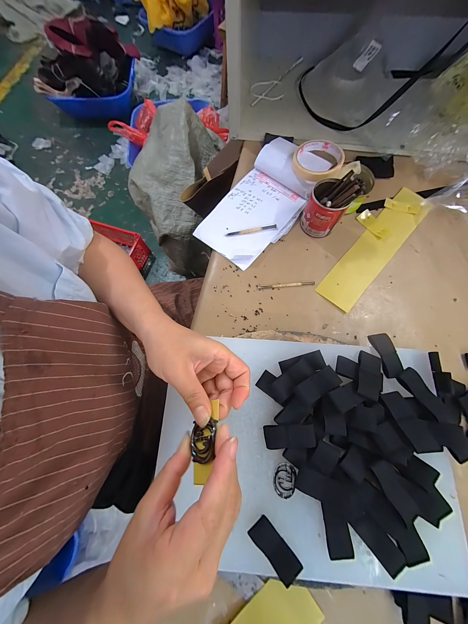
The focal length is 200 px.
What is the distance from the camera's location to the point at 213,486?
12.8cm

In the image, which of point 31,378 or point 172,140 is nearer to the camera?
point 31,378

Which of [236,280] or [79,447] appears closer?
[79,447]

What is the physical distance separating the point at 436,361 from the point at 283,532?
0.280m

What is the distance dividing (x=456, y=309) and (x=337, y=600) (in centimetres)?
44.4

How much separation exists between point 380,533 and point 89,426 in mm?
328

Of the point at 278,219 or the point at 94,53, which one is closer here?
the point at 278,219

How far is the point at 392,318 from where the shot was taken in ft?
1.094

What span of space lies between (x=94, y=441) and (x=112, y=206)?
157.2 centimetres

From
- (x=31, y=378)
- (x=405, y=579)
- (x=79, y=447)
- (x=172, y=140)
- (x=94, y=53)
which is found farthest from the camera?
(x=94, y=53)

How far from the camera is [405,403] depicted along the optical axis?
0.245 meters

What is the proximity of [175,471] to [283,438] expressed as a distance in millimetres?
137

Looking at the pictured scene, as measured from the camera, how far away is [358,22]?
0.475m

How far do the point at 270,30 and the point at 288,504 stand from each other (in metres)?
1.016

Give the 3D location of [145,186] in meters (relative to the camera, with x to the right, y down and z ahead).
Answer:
(-0.354, -0.505, 0.808)

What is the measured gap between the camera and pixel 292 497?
0.776ft

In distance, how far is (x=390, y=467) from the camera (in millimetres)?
227

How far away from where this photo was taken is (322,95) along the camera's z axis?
1.672 feet

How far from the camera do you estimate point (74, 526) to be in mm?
194

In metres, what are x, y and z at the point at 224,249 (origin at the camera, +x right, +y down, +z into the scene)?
(-0.018, -0.113, 0.365)

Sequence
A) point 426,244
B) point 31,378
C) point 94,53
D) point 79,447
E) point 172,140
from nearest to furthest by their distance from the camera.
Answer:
point 31,378 < point 79,447 < point 426,244 < point 172,140 < point 94,53

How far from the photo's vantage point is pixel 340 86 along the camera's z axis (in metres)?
0.485

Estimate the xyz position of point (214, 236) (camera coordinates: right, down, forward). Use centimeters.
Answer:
(-3.6, -14.2, 37.6)
